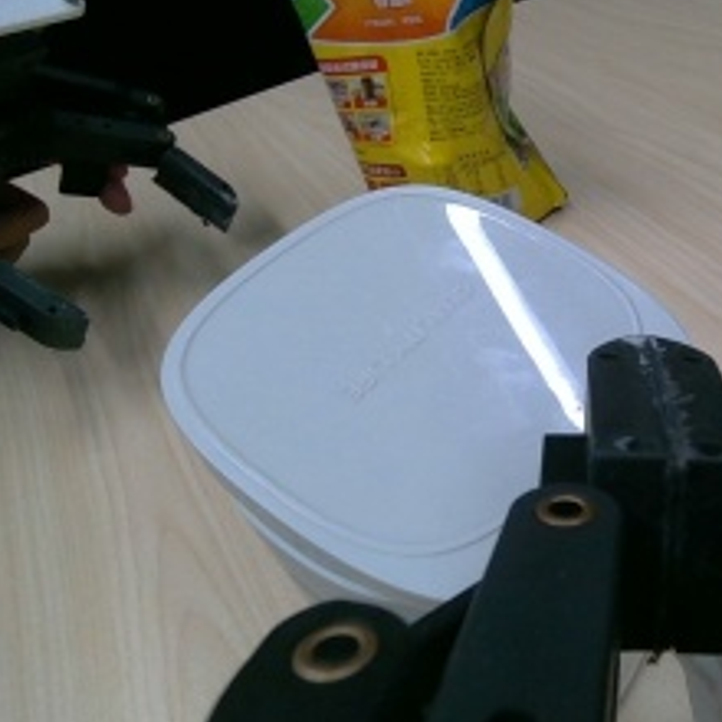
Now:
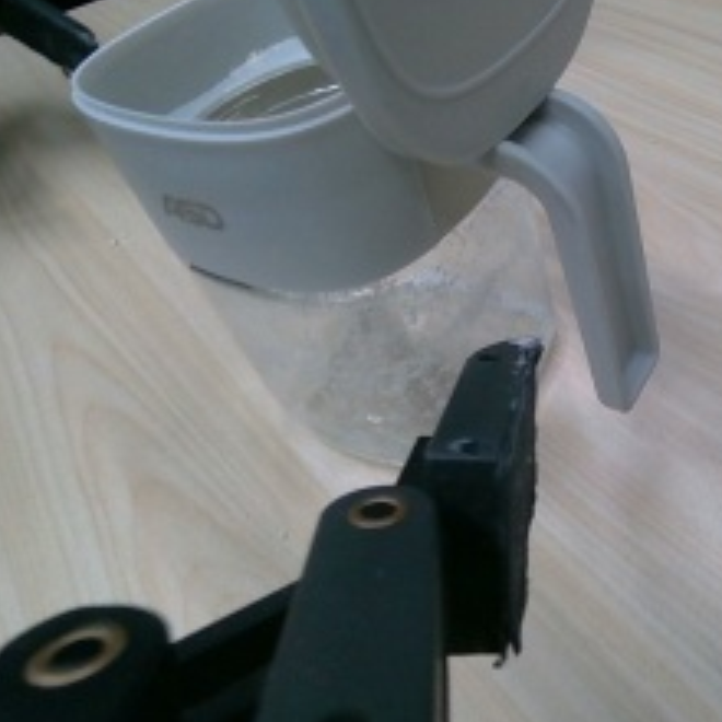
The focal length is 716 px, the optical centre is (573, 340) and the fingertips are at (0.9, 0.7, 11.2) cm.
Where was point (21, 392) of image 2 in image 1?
[125, 583]
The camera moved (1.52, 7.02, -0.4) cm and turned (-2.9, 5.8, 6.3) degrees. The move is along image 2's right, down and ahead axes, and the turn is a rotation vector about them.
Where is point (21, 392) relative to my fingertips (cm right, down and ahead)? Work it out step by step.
Same point in image 1: (125, 583)
Lens distortion: small
With the camera's turn undone = (125, 583) rotated by (2.9, -5.8, -6.3) degrees = (57, 613)
Shift in y = 613 - 392 = 221 px
Pixels from centre = 613 - 340 = 273 px
Depth = (focal length · move down - pixels from centre · move ahead) / shift = (716 · 7.02 - 273 · (-0.4)) / 221 = (5026.32 - (-109.2)) / 221 = 5135.52 / 221 = 23.2 cm
Right of the camera ≈ -18.1 cm
Down from the camera ≈ 1.7 cm
From the fingertips = (right, down, depth) - fingertips = (-18.1, 1.7, 23.2) - (0.9, 0.7, 11.2) = (-19.0, 1.0, 12.0) cm
Is that point where the fingertips would close? no
